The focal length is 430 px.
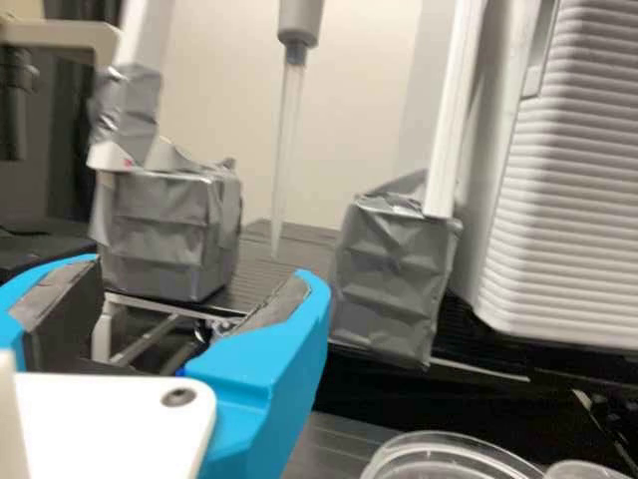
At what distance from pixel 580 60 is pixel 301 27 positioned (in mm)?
187

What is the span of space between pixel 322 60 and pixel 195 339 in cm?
55.7

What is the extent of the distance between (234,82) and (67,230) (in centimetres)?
49.1

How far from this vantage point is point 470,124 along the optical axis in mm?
390

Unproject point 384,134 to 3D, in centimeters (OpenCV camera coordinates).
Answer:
(12.4, -20.0, 81.9)

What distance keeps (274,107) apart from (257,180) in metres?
0.147

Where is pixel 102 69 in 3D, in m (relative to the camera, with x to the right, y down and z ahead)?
(-0.185, -0.147, 0.377)

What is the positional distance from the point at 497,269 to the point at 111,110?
12.94 inches

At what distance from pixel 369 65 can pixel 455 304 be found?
56.3 cm

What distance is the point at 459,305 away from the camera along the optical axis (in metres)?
0.387

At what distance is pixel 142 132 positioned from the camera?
38.9cm

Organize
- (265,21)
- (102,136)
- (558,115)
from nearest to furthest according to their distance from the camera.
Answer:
(558,115) < (102,136) < (265,21)

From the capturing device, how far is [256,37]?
840mm

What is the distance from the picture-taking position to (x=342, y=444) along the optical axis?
362 mm

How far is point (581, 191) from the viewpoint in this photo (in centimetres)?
28.6

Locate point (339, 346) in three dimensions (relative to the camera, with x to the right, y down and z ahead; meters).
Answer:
(0.017, 0.089, 0.361)

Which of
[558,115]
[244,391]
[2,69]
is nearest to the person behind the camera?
[244,391]

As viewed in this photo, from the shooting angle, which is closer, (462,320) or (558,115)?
(558,115)

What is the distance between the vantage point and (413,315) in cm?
33.5

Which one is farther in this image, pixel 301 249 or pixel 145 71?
pixel 301 249

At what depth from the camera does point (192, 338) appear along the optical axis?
57.8cm

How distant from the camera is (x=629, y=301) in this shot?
11.70 inches

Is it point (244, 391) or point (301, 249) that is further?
point (301, 249)
